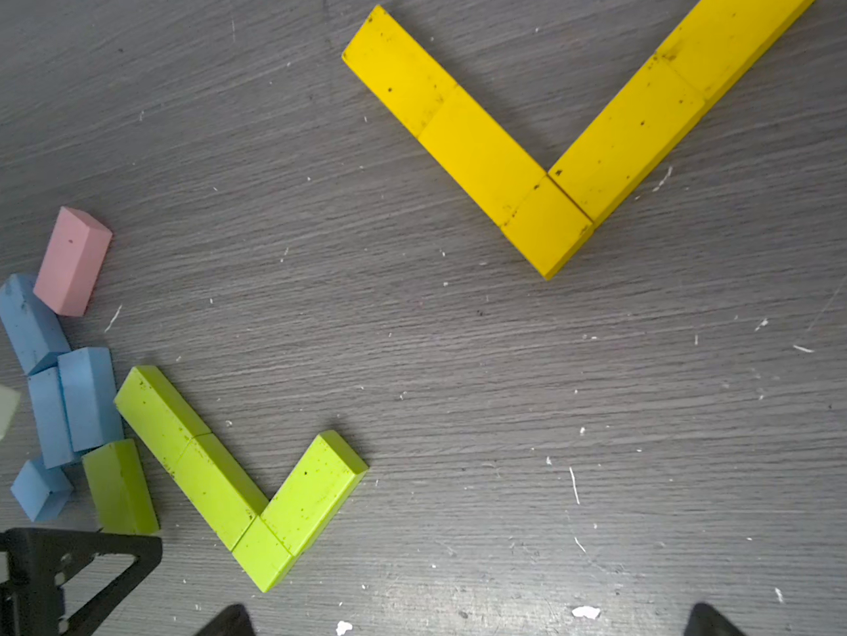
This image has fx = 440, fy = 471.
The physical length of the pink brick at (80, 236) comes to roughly 0.066 m.
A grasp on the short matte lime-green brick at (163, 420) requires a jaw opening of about 0.035 m.
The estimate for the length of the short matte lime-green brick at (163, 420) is 0.059 m.
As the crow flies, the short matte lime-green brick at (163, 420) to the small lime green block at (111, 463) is 0.053 m.
